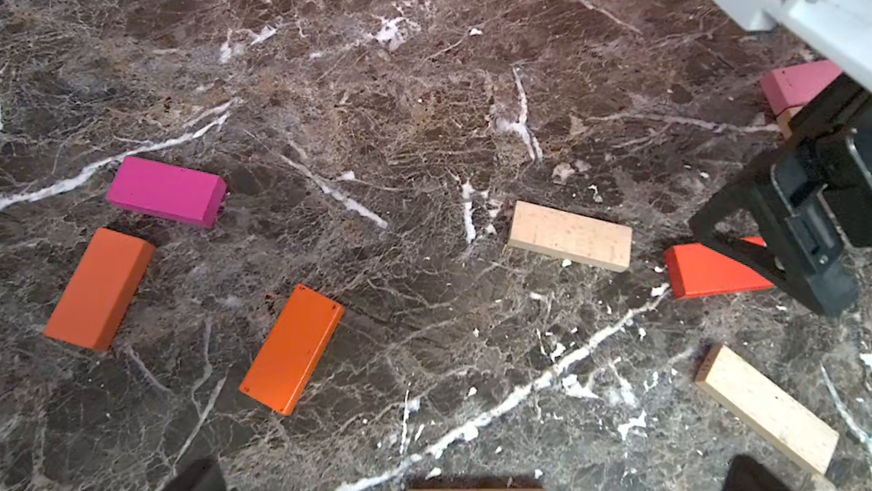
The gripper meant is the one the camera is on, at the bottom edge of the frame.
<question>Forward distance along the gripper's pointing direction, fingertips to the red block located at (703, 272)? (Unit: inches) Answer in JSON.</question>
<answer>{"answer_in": 7.8}</answer>
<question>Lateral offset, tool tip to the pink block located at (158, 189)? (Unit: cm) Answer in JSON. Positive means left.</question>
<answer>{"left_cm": 18.7}</answer>
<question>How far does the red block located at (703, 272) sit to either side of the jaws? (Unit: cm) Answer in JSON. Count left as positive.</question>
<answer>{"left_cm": -14.5}</answer>
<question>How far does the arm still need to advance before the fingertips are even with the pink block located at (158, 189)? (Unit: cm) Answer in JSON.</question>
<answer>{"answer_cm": 21.6}</answer>
